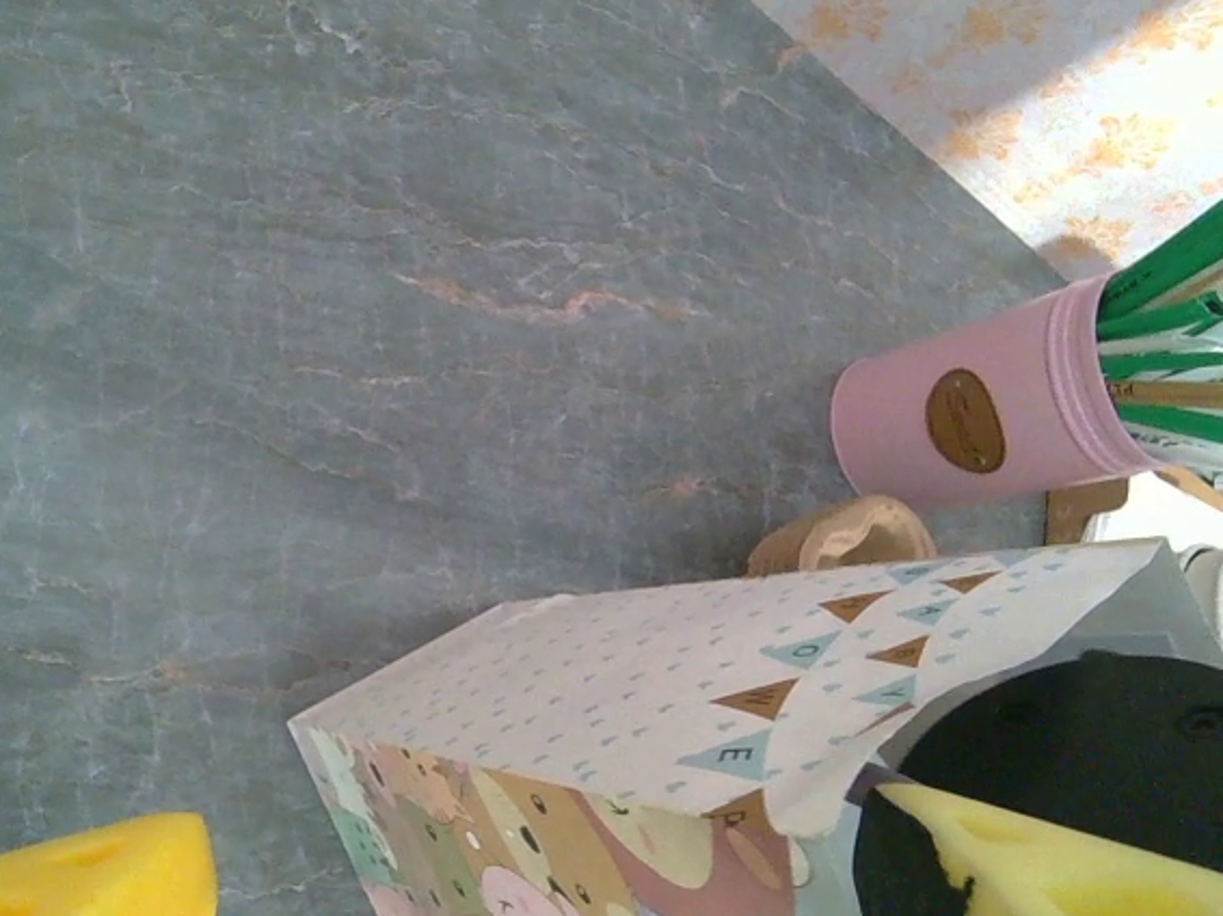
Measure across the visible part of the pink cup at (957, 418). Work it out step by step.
Real size: about 15.0 cm
Edges: (836, 452), (1101, 379)
Apparent size = sqrt((1101 - 836)^2 + (452 - 379)^2) = 275 px
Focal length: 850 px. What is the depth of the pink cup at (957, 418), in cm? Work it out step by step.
Distance from the camera = focal length * real size / apparent size = 850 * 15.0 / 275 = 46.4 cm
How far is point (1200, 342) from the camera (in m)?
0.348
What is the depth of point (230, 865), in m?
0.320
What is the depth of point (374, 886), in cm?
31.5
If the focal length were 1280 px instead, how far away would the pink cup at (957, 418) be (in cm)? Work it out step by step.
Distance from the camera = focal length * real size / apparent size = 1280 * 15.0 / 275 = 69.8 cm
